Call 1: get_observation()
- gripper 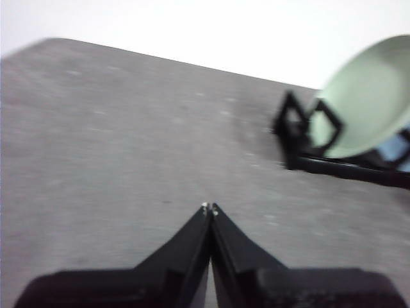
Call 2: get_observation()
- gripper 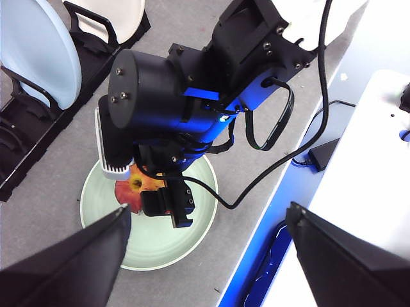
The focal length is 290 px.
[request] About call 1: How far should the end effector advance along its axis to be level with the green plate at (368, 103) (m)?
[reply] 0.314
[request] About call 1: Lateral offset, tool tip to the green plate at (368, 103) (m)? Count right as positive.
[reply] +0.233
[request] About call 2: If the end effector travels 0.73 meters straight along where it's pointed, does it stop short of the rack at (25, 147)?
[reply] no
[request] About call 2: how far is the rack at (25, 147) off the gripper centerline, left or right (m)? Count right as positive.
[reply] -0.294
